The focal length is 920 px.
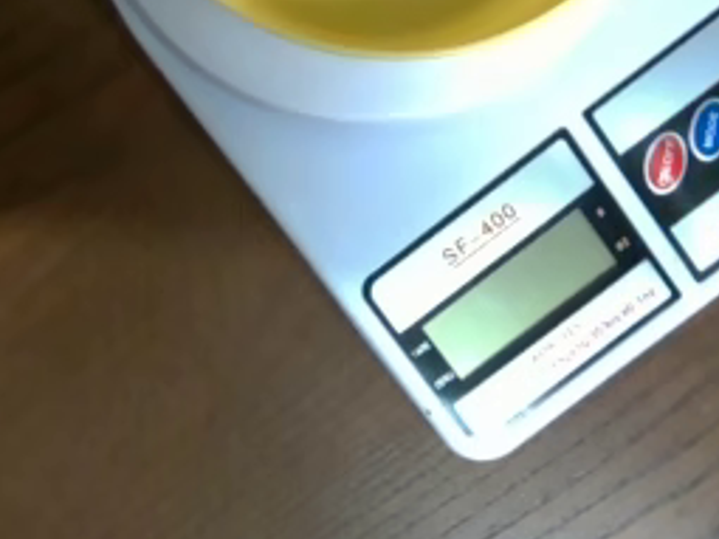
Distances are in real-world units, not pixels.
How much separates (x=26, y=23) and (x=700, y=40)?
0.185 m

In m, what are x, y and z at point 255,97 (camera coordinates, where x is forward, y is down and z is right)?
(0.234, -0.043, -0.027)

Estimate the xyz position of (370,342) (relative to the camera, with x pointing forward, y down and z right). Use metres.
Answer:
(0.247, 0.020, 0.002)

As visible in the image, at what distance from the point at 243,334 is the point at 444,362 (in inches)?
2.30

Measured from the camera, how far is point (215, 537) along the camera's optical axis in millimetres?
261

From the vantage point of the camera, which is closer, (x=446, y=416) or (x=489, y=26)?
(x=489, y=26)

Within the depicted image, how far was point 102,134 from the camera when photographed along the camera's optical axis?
0.264 meters

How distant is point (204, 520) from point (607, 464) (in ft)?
0.387

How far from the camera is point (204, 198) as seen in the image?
0.870 feet

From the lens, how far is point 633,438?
0.884 feet

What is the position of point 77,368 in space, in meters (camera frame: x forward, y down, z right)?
(0.261, 0.029, -0.083)

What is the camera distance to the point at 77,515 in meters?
0.259

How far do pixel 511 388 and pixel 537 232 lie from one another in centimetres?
4.2

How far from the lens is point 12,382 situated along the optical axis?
259mm

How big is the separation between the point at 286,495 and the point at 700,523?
0.120m

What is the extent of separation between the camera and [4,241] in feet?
0.857

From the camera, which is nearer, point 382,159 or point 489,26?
point 489,26

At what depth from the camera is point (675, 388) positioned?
0.271 m

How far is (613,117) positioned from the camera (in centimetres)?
25.1

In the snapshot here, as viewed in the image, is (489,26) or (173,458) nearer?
(489,26)

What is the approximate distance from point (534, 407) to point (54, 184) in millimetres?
150
